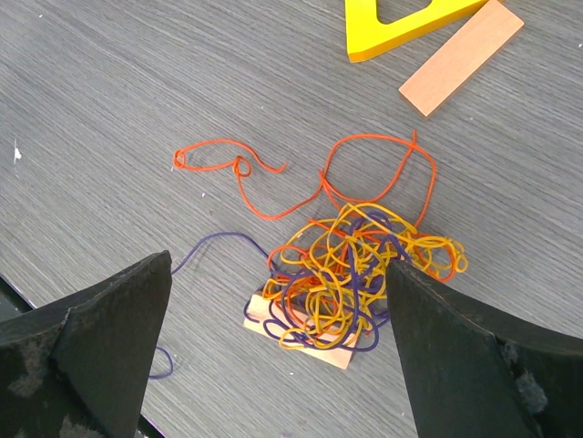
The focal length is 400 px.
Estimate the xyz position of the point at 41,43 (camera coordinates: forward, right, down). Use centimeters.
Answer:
(35.2, -22.8, -16.0)

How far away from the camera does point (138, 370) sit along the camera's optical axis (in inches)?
4.57

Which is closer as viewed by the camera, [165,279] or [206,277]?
[165,279]

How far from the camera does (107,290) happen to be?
0.334 feet

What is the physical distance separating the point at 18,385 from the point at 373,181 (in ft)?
0.754

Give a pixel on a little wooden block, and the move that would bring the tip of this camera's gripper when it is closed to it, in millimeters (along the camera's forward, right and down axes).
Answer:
(328, 356), offset (109, 30, 73)

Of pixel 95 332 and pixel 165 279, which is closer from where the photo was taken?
pixel 95 332

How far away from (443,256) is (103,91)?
0.298 m

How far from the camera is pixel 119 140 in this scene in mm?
323

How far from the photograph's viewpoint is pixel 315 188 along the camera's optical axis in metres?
0.274

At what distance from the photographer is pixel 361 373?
261 millimetres

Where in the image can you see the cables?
(342, 275)

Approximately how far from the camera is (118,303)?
0.335ft

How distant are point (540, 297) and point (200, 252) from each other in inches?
8.92

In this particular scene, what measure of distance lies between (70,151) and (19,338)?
0.315 meters

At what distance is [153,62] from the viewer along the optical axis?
317 millimetres

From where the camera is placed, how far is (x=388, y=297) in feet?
0.483

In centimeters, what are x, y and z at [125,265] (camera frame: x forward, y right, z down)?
(31.7, -13.5, 3.7)

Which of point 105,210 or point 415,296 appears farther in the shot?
point 105,210

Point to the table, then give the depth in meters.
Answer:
(78, 91), 0.337 meters
